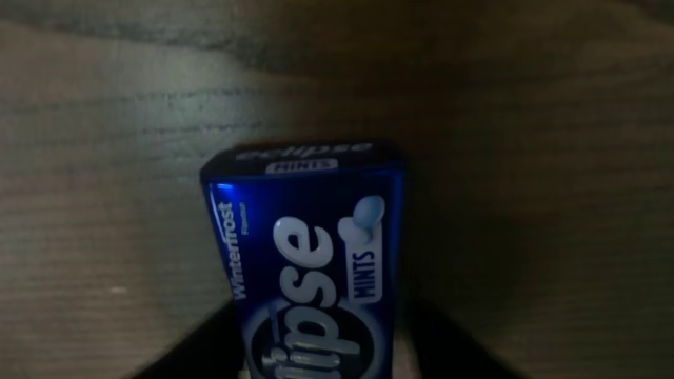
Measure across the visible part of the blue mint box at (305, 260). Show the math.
Physical size ~ 3.4 cm
Edges: (223, 260), (397, 260)
Apparent size = 397 - 223 = 174 px
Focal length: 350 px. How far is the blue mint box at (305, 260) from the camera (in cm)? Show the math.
Depth = focal length * physical size / apparent size = 350 * 3.4 / 174 = 6.8 cm
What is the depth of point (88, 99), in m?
0.079
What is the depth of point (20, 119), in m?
0.080
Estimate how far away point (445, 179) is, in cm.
8.7
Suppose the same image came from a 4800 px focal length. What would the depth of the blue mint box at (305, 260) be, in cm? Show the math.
Depth = focal length * physical size / apparent size = 4800 * 3.4 / 174 = 93.8 cm
